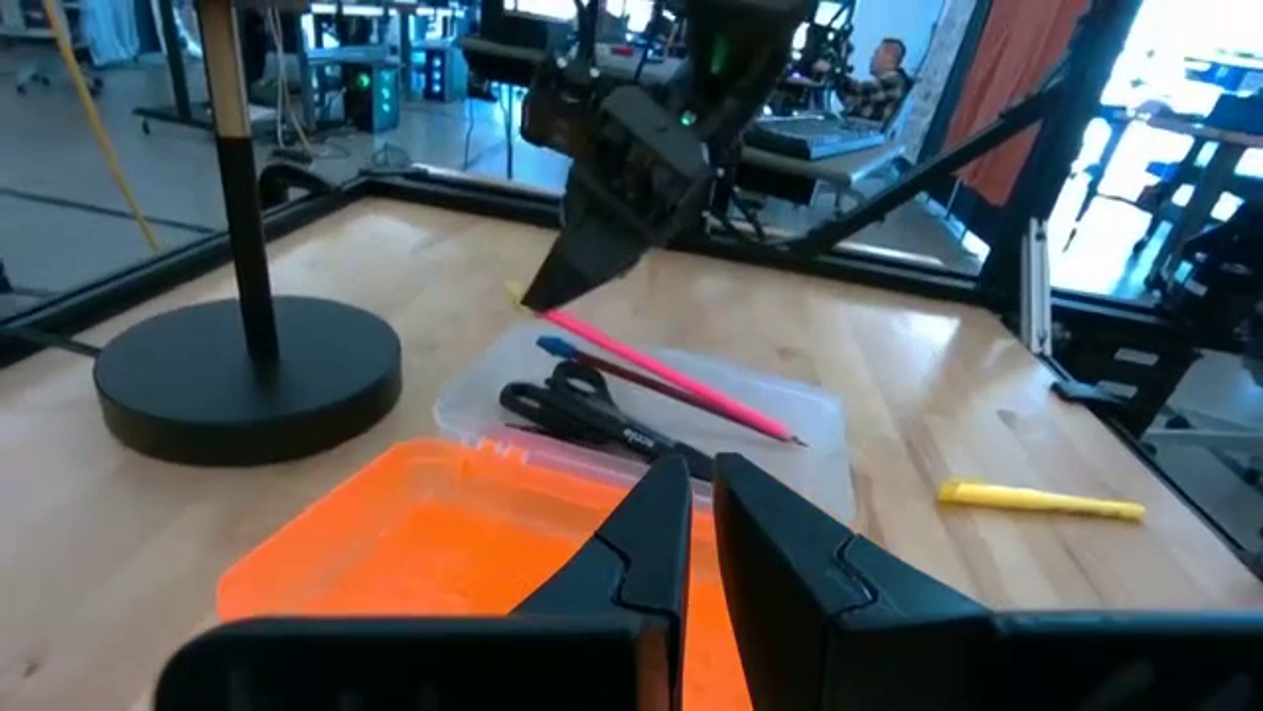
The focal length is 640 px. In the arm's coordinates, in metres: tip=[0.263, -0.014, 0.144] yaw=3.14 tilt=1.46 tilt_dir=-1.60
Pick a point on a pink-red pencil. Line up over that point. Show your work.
Pink-red pencil: at (671, 380)
Spot straight below the gripper: below the picture
Offset right in the picture ≈ 0.034 m
Offset up in the picture ≈ 0.271 m
Picture right, in the arm's axes = (cos(yaw), sin(yaw)) = (cos(3.14), sin(3.14)) = (-1.000, 0.002)
Picture up, in the arm's axes = (-sin(yaw), cos(yaw)) = (-0.002, -1.000)
Move = offset right * picture right + offset up * picture up = 0.034 * (-1.000, 0.002) + 0.271 * (-0.002, -1.000) = (-0.035, -0.271) m
New position = tip + move = (0.263, -0.014) + (-0.035, -0.271) = (0.228, -0.285) m
Length of the move = sqrt((-0.035)^2 + (-0.271)^2) = 0.273 m
Lined up before moving (within 0.02 m)? 0.273 >= 0.02, so no
